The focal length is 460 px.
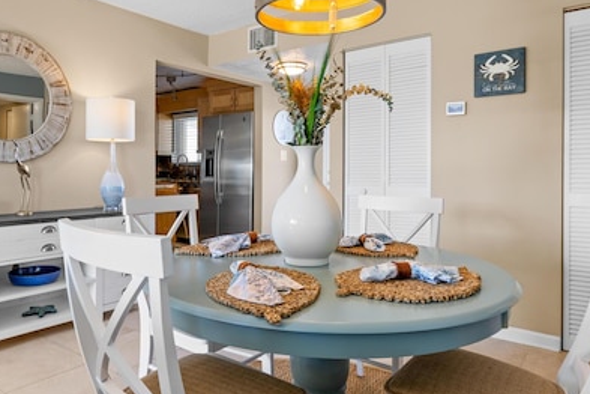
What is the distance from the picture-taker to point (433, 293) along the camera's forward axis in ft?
4.05

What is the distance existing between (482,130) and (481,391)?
2.19m

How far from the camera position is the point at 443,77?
3244mm

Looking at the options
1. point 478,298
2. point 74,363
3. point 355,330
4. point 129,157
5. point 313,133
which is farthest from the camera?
point 129,157

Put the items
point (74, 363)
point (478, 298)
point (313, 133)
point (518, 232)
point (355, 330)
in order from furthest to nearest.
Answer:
point (518, 232) > point (74, 363) > point (313, 133) > point (478, 298) > point (355, 330)

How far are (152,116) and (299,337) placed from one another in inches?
132

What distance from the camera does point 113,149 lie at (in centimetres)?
337

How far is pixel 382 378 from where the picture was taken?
2455 millimetres

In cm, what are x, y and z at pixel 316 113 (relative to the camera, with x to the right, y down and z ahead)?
(7, -28, 154)

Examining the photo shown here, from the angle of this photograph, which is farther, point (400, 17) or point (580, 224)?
point (400, 17)

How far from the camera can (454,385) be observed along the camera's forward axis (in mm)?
1336

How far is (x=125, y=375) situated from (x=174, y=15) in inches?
137

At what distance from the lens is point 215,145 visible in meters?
6.06

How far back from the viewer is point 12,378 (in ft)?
7.50

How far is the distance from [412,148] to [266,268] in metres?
2.25

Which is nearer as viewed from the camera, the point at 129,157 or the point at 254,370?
the point at 254,370

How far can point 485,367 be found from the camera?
1467 millimetres

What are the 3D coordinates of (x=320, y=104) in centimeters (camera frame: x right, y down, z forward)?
(8, -32, 155)

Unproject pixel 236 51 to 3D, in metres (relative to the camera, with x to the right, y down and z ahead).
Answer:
(-0.57, -1.40, 4.30)

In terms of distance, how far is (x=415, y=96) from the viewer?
338cm

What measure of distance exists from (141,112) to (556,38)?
308 cm

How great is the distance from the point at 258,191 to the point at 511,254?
3190 millimetres

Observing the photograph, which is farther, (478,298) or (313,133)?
(313,133)
